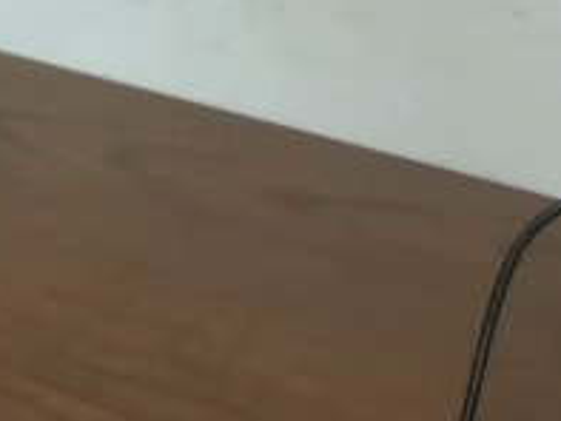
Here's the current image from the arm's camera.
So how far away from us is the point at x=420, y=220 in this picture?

Approximately 0.541 m.

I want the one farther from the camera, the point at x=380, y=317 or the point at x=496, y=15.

Probably the point at x=496, y=15.

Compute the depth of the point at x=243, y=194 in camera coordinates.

It's roughly 0.542 m from the lens.

